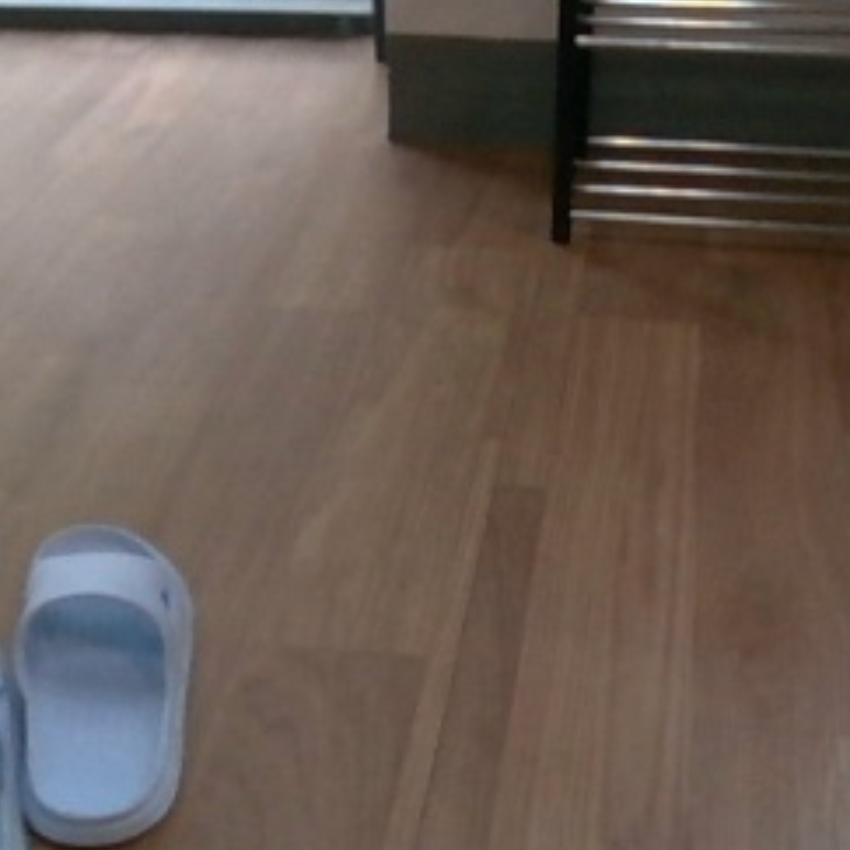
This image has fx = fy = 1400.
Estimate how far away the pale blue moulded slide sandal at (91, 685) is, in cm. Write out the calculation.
Actual size ≈ 9.3 cm
Opposite edges: (22, 685), (187, 685)
Size in pixels = 187 − 22 = 165 px
Depth = focal length × actual size ÷ size in pixels = 1400 × 9.3 ÷ 165 = 78.9 cm
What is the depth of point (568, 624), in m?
0.864
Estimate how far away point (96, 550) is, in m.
0.854
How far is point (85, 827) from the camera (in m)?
0.718
